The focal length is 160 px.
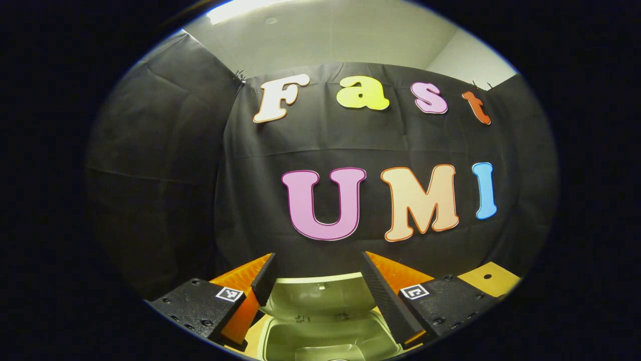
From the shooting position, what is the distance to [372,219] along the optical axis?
1.761 ft

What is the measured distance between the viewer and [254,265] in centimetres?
11.4

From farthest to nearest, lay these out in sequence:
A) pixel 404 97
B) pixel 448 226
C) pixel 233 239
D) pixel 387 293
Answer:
1. pixel 233 239
2. pixel 404 97
3. pixel 448 226
4. pixel 387 293

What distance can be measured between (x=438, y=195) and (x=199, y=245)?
976 millimetres

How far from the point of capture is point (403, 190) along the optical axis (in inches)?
20.56

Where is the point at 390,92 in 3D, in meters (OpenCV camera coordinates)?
(0.319, -0.472, 0.559)

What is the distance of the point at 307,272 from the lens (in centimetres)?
57.1

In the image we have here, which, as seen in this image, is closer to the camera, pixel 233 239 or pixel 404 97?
pixel 404 97

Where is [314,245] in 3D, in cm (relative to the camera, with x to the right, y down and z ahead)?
(-1.9, 26.7, 56.7)

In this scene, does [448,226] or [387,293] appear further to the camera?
[448,226]

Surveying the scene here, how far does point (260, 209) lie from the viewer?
0.612m

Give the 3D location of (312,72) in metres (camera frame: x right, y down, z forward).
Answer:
(-0.035, -0.631, 0.614)

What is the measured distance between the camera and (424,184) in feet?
1.675

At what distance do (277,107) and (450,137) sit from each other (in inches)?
31.27

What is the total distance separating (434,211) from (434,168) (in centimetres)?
18.8

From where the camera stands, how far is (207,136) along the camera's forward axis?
0.516 metres

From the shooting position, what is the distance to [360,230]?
0.542 metres

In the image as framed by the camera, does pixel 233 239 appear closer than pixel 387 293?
No

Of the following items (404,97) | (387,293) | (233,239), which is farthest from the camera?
(233,239)

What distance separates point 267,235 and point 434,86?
1.154 metres

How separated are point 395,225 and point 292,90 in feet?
2.578

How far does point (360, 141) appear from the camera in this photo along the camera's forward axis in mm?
564

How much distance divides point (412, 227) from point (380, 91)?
2.155 feet
